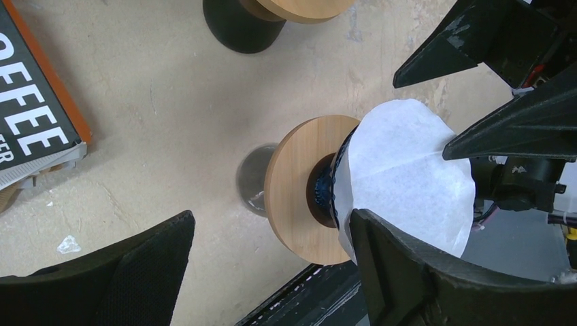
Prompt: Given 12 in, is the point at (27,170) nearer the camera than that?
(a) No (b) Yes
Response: b

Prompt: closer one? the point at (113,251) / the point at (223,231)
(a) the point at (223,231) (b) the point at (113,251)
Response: b

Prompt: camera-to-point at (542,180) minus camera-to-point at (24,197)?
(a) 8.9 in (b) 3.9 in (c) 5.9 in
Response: c

